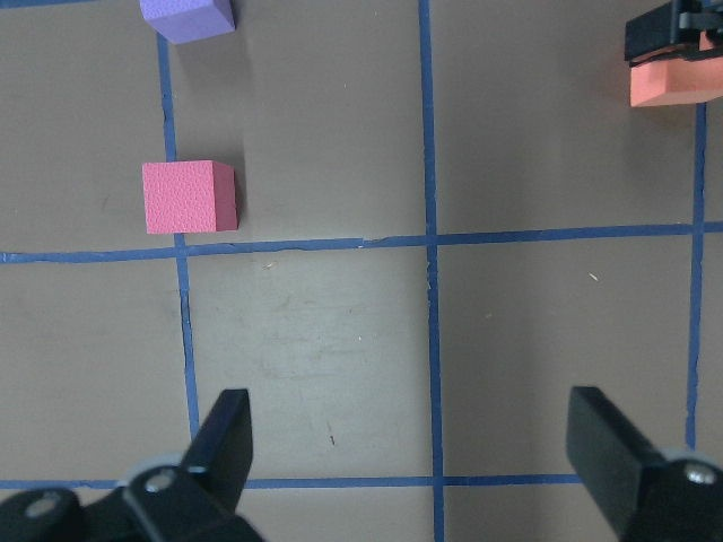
Operator: If the two vertical halves of the frame changed places, would the orange block at (663, 81) be found to the right of the centre line?
Robot: No
Operator: If something were placed exactly halfway between the orange block at (663, 81) and the purple block at (184, 22), would it appear to the right of the orange block at (663, 81)?
Robot: No
Operator: Ranked by vertical place in the image, with rank 1 nearest the top edge, which of the pinkish-red block at (189, 197) or the purple block at (184, 22) has the higher-numbered rank?
Robot: The pinkish-red block
